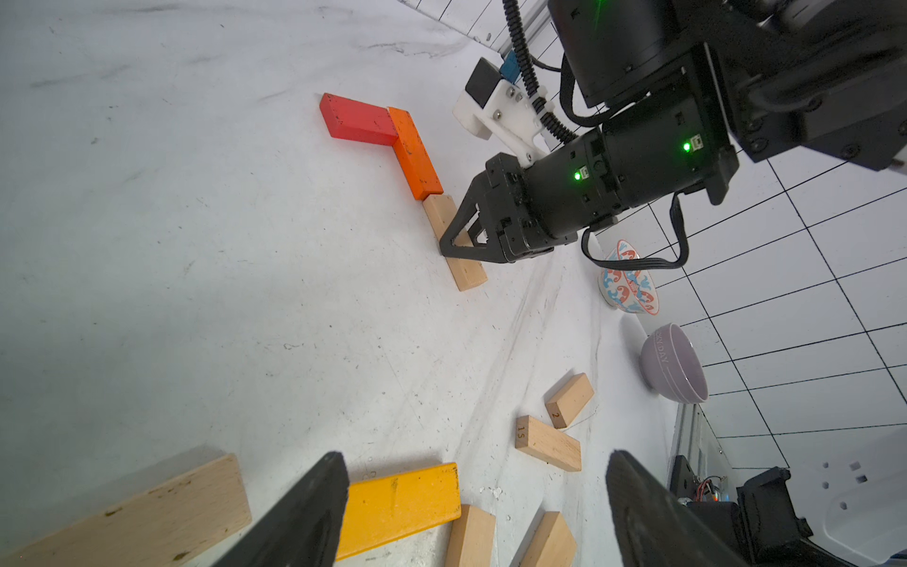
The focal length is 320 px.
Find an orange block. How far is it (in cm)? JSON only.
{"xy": [411, 152], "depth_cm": 30.1}
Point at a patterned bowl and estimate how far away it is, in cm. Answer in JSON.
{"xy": [628, 288], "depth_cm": 46.2}
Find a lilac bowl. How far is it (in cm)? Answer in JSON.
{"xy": [669, 361], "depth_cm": 45.6}
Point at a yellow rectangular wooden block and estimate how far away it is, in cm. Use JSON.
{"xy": [543, 442], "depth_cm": 27.5}
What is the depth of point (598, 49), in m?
0.162
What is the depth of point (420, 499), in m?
0.186
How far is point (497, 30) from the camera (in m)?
0.597
